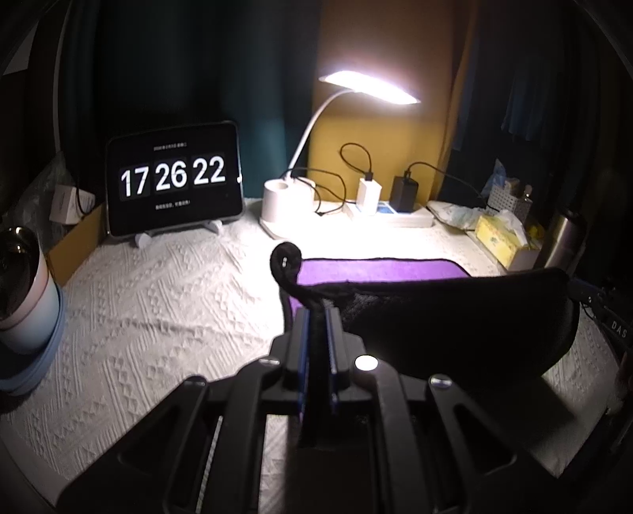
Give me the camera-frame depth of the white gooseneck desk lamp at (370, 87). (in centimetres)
22.7 centimetres
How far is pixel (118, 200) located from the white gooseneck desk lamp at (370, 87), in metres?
0.411 metres
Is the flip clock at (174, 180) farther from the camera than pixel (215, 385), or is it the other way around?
the flip clock at (174, 180)
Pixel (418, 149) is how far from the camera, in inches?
16.6 inches
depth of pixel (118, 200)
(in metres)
0.298 metres
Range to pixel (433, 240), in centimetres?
43.4 centimetres
